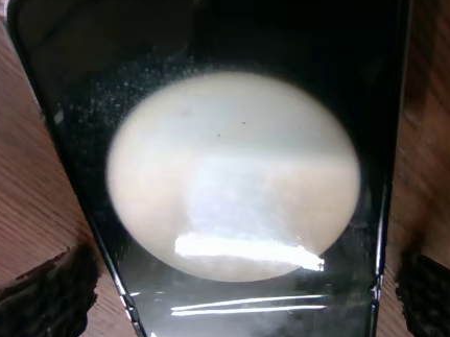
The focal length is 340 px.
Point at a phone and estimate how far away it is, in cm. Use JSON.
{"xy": [122, 29], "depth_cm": 6.2}
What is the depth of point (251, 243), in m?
0.079
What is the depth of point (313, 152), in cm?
7.0
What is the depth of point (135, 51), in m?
0.063
